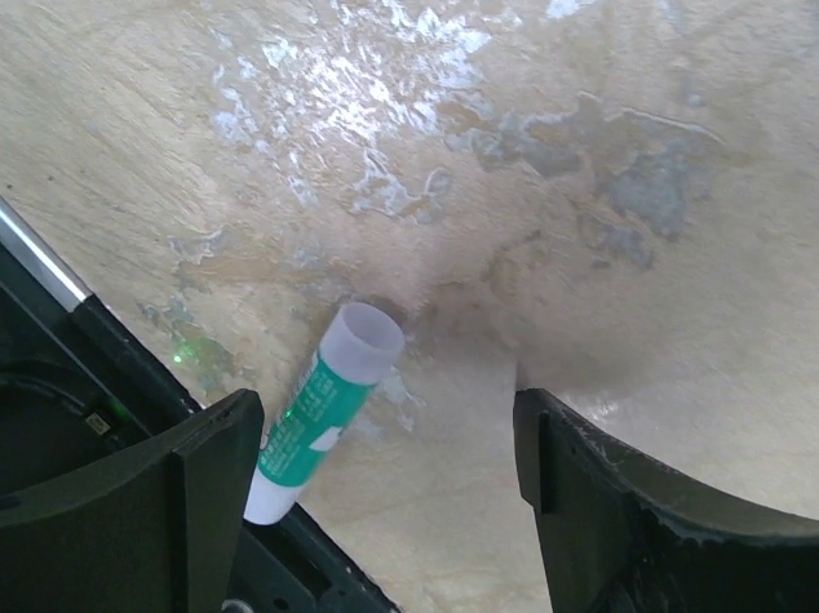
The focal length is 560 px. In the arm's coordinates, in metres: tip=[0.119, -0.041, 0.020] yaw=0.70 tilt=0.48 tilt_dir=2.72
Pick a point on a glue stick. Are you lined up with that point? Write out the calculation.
Glue stick: at (323, 417)
Spot straight below the gripper: (407, 375)
Error right in the image ≈ -0.019 m
Error up in the image ≈ -0.005 m
Image right, in the arm's axes = (cos(yaw), sin(yaw)) = (cos(0.70), sin(0.70)) = (0.765, 0.644)
Image up, in the arm's axes = (-sin(yaw), cos(yaw)) = (-0.644, 0.765)
Move = error right * image right + error up * image up = -0.019 * (0.765, 0.644) + (-0.005) * (-0.644, 0.765) = (-0.011, -0.016) m
New position = tip + move = (0.119, -0.041) + (-0.011, -0.016) = (0.108, -0.057) m
Distance to move = sqrt((-0.011)^2 + (-0.016)^2) = 0.019 m
Lined up (within 0.02 m)? 0.019 < 0.02, so yes
